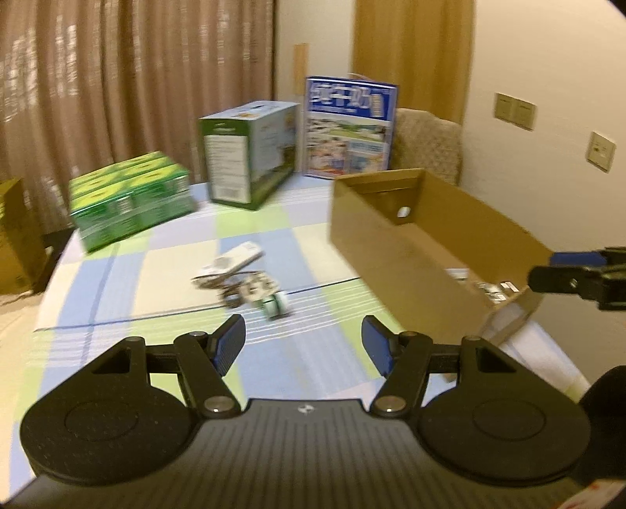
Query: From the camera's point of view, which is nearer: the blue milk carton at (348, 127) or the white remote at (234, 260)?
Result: the white remote
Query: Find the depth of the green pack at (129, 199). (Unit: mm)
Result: approx. 494 millimeters
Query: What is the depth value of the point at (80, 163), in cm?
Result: approx. 118.2 centimeters
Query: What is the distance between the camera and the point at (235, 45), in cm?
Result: approx. 118.2 centimeters
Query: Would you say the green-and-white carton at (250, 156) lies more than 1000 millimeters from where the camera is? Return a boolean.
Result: false
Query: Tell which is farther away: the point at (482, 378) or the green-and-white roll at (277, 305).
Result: the green-and-white roll at (277, 305)
